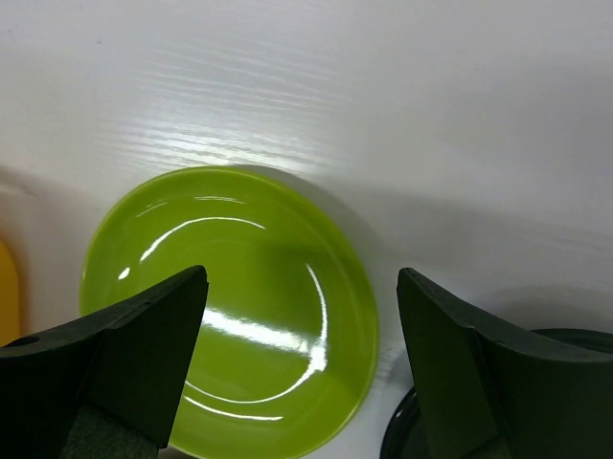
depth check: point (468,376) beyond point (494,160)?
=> no
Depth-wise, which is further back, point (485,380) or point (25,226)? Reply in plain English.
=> I think point (25,226).
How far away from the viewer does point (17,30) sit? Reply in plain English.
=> Somewhere near 18.6 cm.
